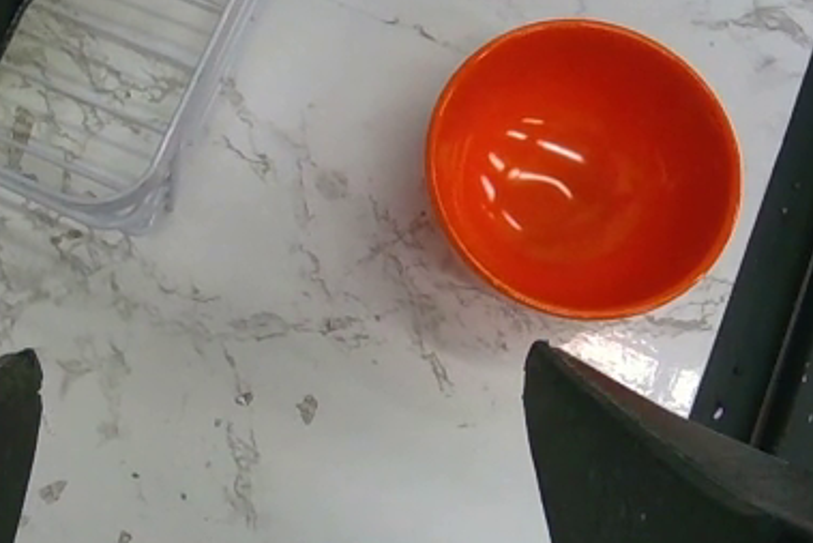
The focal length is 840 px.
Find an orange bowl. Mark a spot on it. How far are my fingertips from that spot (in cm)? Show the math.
Where the fingertips would meet: pixel (279, 369), depth ≈ 14.9 cm
Orange bowl: pixel (584, 153), depth ≈ 33.2 cm
Forward = object depth − fingertip depth = 33.2 − 14.9 = 18.3 cm
Right of the fingertips ≈ 11.9 cm
Down from the fingertips ≈ -6.3 cm
Total distance = √(forward² + right² + down²) = √(18.3² + 11.9² + (-6.3)²) = 22.7 cm
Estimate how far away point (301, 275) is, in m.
0.345
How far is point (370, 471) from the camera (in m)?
0.328
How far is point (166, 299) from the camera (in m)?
0.343
